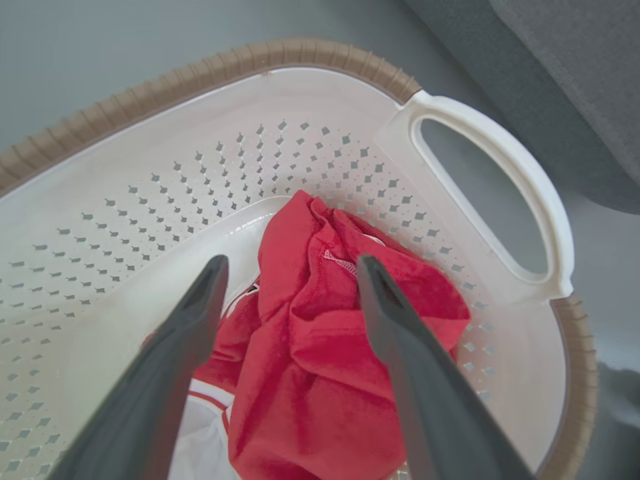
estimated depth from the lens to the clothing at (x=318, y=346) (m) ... 0.185
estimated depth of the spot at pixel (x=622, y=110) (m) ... 0.220
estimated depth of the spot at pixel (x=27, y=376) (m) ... 0.188
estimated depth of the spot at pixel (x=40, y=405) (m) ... 0.193
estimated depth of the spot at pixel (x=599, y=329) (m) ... 0.384
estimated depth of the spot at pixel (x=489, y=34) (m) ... 0.252
